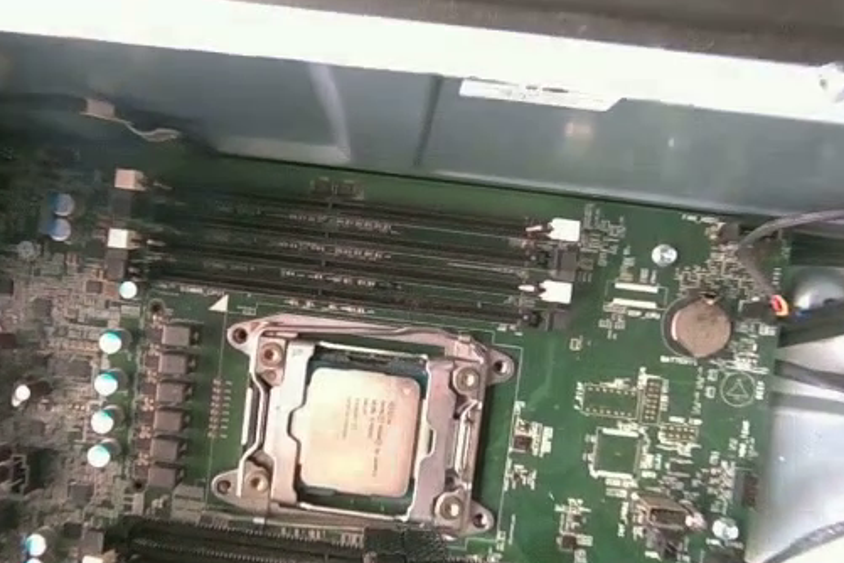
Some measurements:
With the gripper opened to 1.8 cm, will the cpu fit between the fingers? No.
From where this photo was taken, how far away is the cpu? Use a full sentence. From where the picture was taken, the cpu is about 23.6 cm away.
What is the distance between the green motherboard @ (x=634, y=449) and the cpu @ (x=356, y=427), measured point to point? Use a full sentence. The distance from the green motherboard to the cpu is 10.1 cm.
